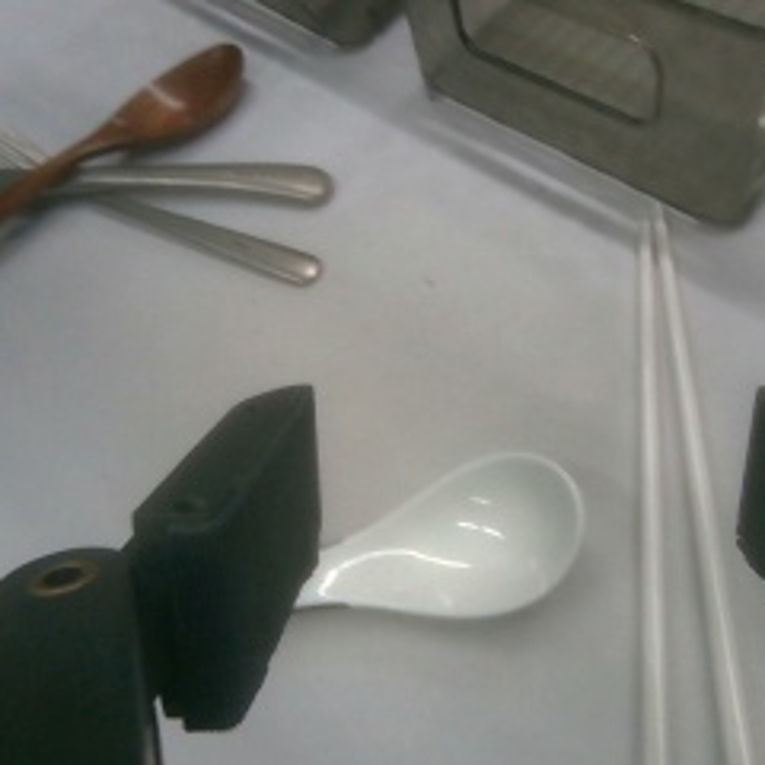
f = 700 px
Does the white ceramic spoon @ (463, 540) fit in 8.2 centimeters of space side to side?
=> Yes.
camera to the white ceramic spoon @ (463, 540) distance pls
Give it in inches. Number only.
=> 7.5
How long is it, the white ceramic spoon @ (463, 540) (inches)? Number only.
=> 2.7
